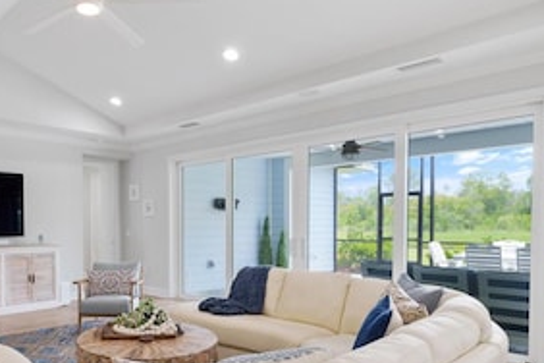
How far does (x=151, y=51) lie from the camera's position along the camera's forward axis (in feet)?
16.8

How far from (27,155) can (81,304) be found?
3.07 meters

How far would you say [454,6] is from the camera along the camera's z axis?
409cm

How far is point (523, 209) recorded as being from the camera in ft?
14.9

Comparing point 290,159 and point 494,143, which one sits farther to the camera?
point 290,159

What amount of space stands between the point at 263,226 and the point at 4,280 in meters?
3.60

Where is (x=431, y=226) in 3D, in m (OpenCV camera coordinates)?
(1.49, 0.51, 4.99)

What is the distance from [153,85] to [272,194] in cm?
209

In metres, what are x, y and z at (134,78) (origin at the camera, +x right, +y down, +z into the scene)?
(-1.76, -1.24, 5.67)

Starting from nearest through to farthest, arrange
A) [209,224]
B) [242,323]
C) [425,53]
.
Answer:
[242,323]
[425,53]
[209,224]

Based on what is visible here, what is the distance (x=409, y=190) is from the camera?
5.05m

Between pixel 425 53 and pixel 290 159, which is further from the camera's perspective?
pixel 290 159

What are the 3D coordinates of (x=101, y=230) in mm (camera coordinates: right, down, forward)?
(-3075, 890, 7673)

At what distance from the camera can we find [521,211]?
4.57 meters

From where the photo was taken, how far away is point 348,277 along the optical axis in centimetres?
391

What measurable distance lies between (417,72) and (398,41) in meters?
0.38

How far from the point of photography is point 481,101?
463 centimetres

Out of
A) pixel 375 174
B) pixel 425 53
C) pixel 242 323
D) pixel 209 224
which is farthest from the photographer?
pixel 209 224

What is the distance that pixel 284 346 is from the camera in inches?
131

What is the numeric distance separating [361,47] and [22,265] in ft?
16.1

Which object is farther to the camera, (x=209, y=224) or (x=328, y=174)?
(x=209, y=224)

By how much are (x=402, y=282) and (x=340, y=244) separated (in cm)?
215

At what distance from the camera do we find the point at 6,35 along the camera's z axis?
5.08 metres
